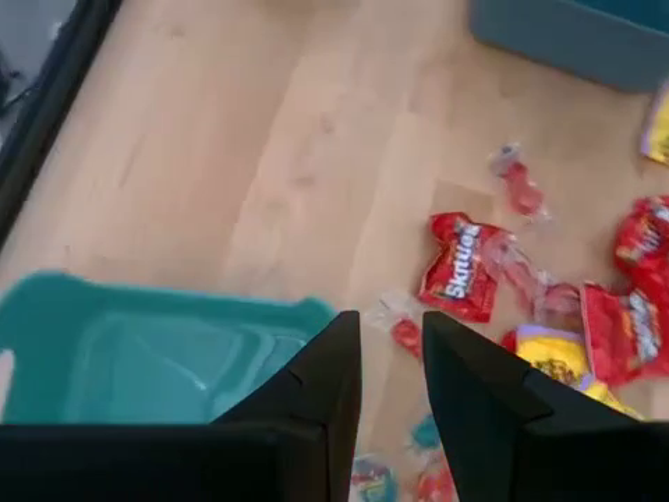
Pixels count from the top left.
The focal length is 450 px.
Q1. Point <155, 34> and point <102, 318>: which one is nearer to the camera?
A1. Point <102, 318>.

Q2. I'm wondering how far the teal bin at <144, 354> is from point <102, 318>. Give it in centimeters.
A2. 4 centimetres.

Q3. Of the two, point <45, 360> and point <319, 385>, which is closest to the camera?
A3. Point <319, 385>.

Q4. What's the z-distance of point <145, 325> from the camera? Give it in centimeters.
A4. 33 centimetres.

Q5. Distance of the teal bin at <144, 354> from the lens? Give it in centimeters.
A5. 33 centimetres.

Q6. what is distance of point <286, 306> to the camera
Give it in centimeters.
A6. 31 centimetres.

